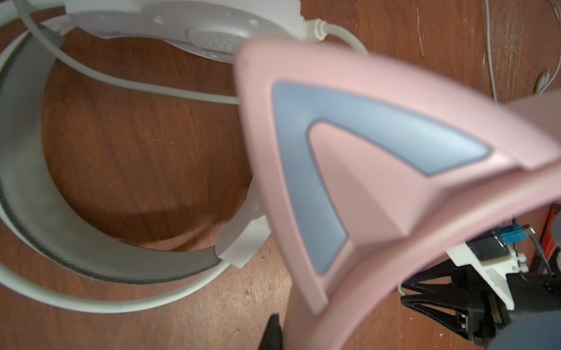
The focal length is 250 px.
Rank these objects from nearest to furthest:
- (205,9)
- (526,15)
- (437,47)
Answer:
(205,9)
(437,47)
(526,15)

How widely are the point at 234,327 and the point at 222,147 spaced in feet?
0.52

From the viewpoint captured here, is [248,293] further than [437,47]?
No

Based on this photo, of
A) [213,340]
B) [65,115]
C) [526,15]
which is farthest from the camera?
[526,15]

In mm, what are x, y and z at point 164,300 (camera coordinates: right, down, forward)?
(-78, 80, 171)

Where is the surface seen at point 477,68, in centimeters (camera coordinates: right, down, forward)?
(29.4, -14.9, 35.3)

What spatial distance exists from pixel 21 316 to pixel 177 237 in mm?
105

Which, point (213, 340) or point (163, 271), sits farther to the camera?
point (213, 340)

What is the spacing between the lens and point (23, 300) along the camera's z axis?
178 millimetres

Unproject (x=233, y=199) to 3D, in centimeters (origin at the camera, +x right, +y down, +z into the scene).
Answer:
(-4.1, 2.1, 22.7)

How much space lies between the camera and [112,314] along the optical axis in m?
0.20

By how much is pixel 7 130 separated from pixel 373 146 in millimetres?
187

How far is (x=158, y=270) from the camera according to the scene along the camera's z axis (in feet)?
0.56

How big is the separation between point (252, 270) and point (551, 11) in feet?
2.18

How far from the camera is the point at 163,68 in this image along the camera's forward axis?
0.20 m

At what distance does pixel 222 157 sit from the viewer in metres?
0.22

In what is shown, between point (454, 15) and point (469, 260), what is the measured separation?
11.74 inches

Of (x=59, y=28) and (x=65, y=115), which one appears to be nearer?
(x=59, y=28)

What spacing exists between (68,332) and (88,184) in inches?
4.05

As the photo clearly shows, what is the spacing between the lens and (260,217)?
174 millimetres

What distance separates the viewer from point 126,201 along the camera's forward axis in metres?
0.20

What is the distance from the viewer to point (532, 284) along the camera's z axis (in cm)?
22.4

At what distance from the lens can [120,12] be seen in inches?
5.63
